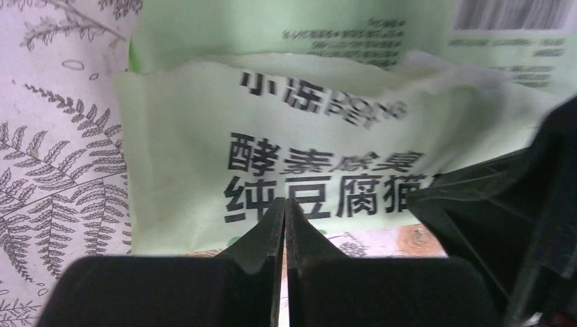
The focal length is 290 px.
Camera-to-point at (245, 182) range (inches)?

6.0 in

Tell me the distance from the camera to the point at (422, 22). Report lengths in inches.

5.1 in

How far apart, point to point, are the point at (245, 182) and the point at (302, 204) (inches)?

1.4 in

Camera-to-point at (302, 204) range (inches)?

6.5 in

